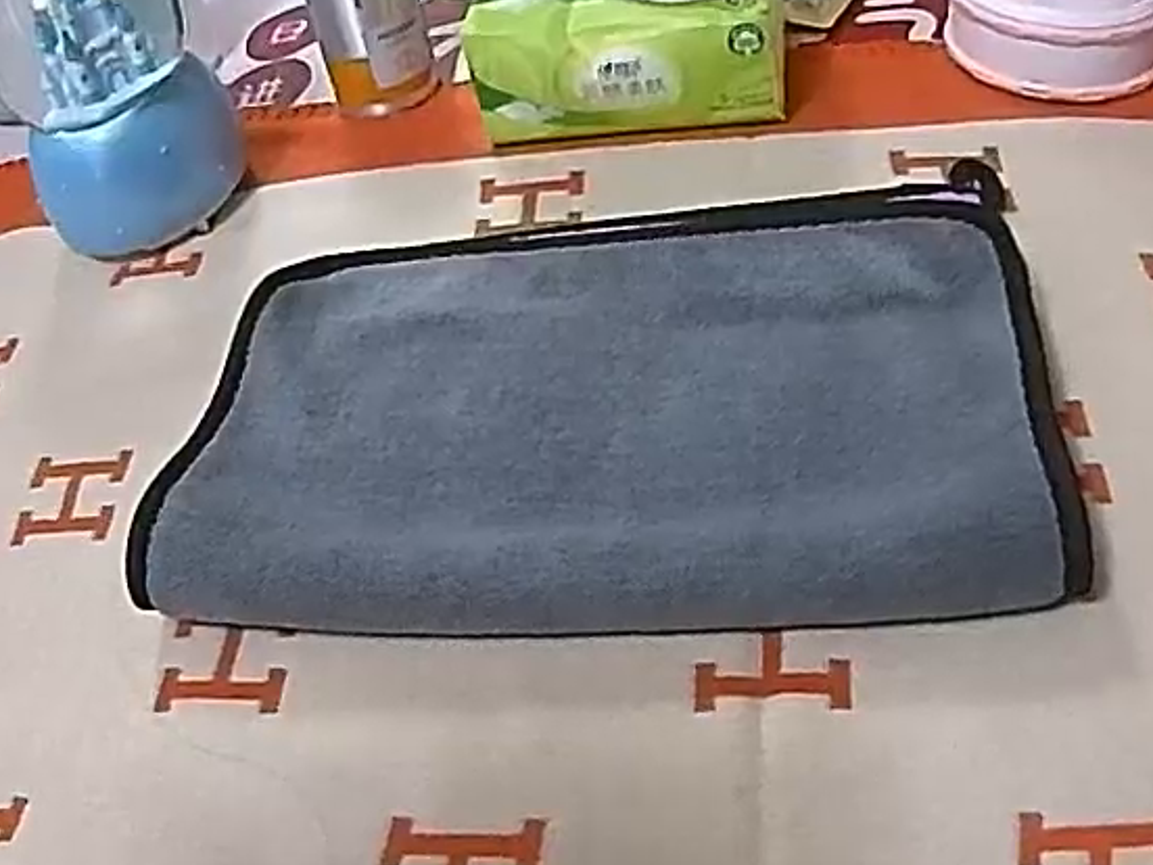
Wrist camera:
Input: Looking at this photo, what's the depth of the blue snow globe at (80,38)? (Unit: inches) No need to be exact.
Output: It's about 19 inches away.
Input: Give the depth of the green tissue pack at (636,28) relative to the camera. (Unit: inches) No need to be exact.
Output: 19 inches from the camera.
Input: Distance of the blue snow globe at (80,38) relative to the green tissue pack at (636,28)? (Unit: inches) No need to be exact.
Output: It's about 9 inches.
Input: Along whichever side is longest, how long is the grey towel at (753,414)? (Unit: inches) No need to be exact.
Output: My estimate is 12 inches.
